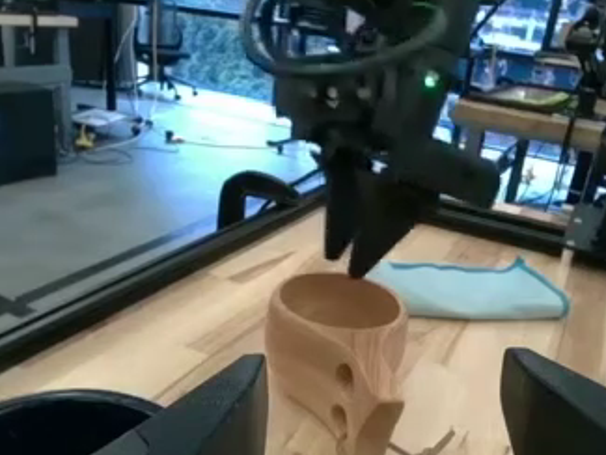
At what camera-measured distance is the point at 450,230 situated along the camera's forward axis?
767 millimetres

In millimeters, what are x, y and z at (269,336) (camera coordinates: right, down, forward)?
(-22, 71, 390)

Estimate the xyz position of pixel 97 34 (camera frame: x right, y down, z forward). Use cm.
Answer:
(-134.5, -126.2, 411.7)

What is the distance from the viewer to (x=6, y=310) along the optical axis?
200.0 centimetres

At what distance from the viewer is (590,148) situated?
183.4 centimetres

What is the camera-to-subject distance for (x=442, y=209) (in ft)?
2.640

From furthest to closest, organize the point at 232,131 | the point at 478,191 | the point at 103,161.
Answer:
the point at 232,131 → the point at 103,161 → the point at 478,191

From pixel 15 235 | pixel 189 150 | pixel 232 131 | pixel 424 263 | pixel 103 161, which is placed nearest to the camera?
pixel 424 263

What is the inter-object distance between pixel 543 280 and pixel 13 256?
2.258m

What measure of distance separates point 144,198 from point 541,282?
110.23 inches

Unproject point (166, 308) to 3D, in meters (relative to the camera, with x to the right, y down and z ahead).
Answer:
(-0.112, 0.068, 0.500)

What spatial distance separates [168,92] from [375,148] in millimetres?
5061

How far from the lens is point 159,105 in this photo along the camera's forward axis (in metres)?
5.043

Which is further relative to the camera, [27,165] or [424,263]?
[27,165]

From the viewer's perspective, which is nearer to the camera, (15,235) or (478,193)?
(478,193)

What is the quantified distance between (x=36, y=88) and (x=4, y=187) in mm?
523

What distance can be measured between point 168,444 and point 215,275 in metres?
0.505

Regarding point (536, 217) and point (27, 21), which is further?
point (27, 21)

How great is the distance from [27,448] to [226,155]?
392.2cm

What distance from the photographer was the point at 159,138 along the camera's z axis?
4267 millimetres

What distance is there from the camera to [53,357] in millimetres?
417

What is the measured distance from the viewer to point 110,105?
4267 mm

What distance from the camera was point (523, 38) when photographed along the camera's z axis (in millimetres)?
3538
